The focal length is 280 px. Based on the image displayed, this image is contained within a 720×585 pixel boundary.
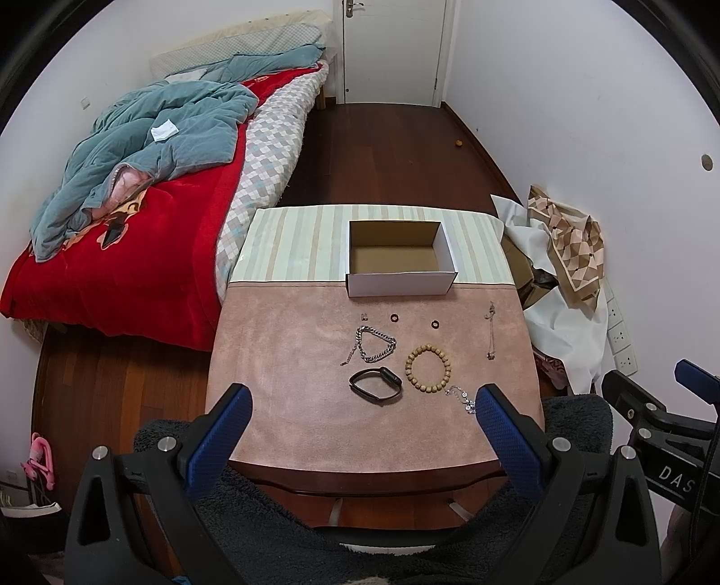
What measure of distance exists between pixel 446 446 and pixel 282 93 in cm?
147.5

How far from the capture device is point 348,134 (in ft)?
5.45

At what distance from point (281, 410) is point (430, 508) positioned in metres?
0.63

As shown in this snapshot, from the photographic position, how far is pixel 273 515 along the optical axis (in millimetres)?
276

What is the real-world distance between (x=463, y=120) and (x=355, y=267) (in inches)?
77.98

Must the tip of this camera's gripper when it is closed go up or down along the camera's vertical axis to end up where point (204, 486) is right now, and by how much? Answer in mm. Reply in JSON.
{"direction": "down", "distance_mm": 22}

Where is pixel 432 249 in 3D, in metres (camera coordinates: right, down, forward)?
(0.146, -0.115, 0.549)

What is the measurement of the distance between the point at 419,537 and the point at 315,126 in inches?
89.23

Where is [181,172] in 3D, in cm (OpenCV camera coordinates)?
(-53.8, -39.7, 62.3)

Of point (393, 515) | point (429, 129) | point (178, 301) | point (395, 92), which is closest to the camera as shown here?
point (178, 301)

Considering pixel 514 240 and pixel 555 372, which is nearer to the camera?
pixel 555 372

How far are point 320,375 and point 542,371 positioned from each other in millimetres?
893

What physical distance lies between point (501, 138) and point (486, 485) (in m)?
1.73

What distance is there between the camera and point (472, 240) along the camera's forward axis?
570 millimetres

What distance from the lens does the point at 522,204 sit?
3.996ft

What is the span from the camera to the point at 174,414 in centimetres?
77.2

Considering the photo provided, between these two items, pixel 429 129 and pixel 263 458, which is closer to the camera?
pixel 263 458

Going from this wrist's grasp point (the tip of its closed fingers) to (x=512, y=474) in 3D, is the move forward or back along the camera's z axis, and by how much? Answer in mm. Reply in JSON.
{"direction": "back", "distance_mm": 58}

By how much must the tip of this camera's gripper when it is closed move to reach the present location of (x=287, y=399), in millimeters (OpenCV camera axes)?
(-116, 111, 272)

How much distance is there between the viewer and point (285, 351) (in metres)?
0.44

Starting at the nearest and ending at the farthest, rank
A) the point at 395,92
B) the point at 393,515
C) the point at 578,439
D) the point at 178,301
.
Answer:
the point at 578,439 → the point at 178,301 → the point at 393,515 → the point at 395,92

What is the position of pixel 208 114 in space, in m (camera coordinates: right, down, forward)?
(-0.504, -0.625, 0.637)

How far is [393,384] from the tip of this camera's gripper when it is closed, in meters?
0.30

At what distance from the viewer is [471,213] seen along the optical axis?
0.62 meters

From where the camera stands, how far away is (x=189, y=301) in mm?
531

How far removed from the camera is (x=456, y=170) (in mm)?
1470

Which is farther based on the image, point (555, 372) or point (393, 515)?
point (555, 372)
